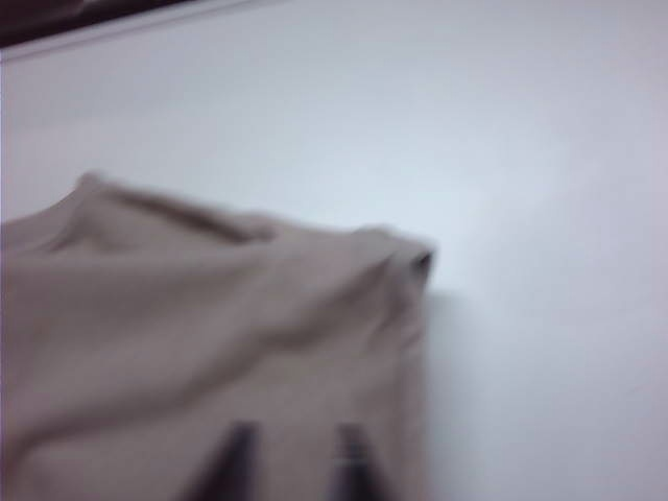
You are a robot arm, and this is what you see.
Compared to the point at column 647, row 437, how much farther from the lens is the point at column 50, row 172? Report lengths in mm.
157 mm
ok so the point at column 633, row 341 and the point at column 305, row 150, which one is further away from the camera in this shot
The point at column 305, row 150
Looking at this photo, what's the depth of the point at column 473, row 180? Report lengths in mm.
217 mm
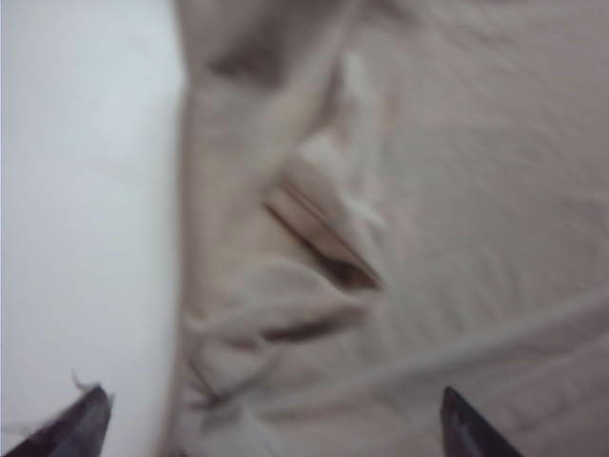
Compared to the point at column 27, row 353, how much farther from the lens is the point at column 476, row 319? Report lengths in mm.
69 mm
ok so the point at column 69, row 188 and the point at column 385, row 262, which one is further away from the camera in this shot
The point at column 385, row 262
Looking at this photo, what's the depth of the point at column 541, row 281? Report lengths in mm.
262 mm
